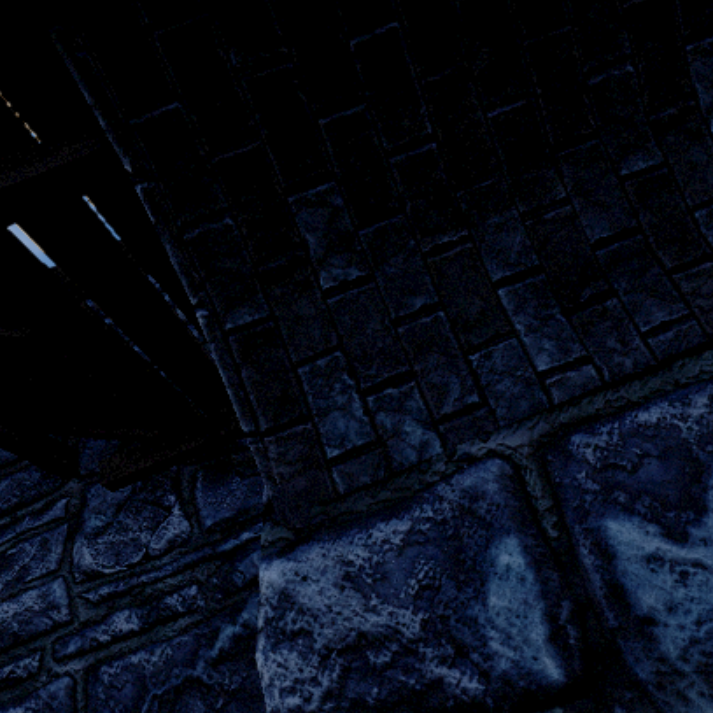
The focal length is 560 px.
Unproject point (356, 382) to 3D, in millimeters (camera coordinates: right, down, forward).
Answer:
(6, 88, 1748)

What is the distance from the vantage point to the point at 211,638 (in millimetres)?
3048

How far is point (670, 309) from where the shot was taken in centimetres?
165

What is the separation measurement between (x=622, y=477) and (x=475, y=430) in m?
0.42

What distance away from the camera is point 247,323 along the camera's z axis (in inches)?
71.4

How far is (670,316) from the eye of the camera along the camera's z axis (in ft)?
5.38

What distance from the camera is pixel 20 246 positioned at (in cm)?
222

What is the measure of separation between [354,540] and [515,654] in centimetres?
51

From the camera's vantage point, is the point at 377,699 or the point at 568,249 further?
the point at 568,249

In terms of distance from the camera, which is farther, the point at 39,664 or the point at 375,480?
the point at 39,664

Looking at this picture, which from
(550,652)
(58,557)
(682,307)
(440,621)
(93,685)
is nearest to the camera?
(550,652)

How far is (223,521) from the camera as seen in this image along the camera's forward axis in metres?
3.42

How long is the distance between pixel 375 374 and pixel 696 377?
937mm

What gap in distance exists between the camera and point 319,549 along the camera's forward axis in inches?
60.2

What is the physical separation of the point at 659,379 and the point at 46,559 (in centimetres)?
365

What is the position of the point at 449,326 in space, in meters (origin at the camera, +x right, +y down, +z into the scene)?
(0.30, -0.09, 1.76)

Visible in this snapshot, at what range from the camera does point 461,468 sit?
155cm

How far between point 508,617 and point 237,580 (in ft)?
7.38

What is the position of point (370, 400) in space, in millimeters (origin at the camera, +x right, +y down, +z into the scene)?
(48, 140, 1712)

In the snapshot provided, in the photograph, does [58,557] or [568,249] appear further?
[58,557]

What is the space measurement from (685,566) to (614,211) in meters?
1.10

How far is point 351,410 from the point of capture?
171 cm

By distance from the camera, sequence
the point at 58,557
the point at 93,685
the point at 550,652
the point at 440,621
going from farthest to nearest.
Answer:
the point at 58,557
the point at 93,685
the point at 440,621
the point at 550,652
